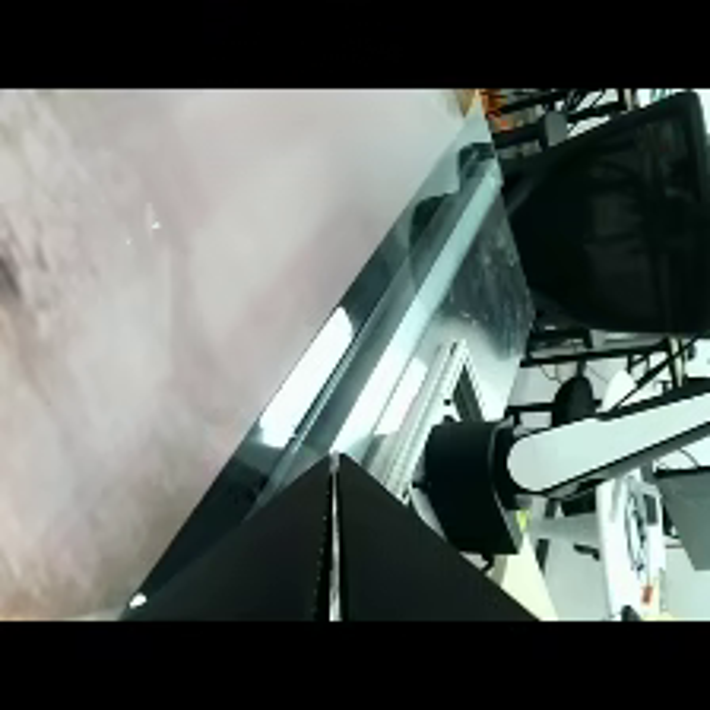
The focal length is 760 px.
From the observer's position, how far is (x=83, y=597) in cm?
42.3

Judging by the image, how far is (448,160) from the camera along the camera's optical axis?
0.967m

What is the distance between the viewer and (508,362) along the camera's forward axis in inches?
43.21

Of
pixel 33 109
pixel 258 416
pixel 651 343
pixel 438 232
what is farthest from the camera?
pixel 651 343

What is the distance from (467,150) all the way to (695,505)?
93.5 centimetres

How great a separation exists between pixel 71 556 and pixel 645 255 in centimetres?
140.2

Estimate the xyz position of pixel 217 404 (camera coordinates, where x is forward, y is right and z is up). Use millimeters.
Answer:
(534, -80, -26)

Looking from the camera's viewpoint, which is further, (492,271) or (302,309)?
(492,271)

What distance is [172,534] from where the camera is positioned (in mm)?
489

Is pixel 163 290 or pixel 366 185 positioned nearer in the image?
pixel 163 290

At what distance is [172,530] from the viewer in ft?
1.606

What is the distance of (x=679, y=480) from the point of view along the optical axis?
147.7 cm

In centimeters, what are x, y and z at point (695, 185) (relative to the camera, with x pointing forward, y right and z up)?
(143.4, 68.8, 34.3)

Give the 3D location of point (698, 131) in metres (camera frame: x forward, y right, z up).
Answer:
(1.417, 0.685, 0.440)

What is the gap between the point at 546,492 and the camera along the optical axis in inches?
28.07

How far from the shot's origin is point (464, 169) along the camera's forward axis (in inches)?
40.14

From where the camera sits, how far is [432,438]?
76.9cm

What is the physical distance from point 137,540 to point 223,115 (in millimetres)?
309

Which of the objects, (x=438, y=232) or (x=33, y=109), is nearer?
(x=33, y=109)

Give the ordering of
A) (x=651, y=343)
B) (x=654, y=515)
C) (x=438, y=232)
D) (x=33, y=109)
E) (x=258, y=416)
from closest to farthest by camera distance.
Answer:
(x=33, y=109), (x=258, y=416), (x=438, y=232), (x=654, y=515), (x=651, y=343)

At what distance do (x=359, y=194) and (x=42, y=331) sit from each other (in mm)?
416

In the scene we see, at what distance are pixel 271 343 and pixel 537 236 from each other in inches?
46.89

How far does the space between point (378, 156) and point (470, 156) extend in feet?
0.971
